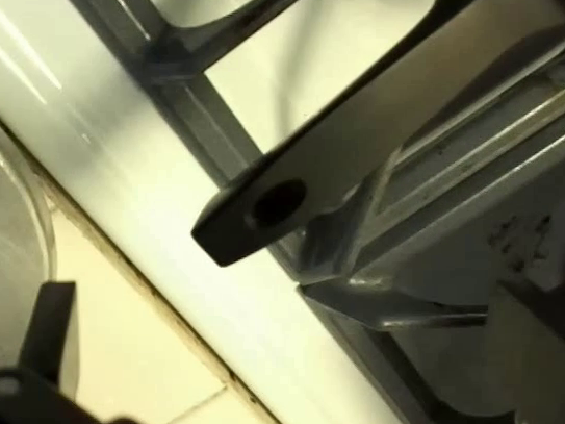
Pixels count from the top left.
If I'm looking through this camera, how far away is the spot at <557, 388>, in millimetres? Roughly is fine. 145 mm.
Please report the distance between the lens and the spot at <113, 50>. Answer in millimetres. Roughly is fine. 241 mm.
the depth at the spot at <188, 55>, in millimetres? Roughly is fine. 231 mm.
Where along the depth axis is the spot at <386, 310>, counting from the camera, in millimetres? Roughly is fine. 308 mm.
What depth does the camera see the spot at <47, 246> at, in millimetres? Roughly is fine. 238 mm.
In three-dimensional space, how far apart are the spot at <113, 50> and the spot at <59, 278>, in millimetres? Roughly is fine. 87 mm.
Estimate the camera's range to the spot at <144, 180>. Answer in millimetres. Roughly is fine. 267 mm.
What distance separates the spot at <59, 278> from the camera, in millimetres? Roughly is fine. 271 mm.
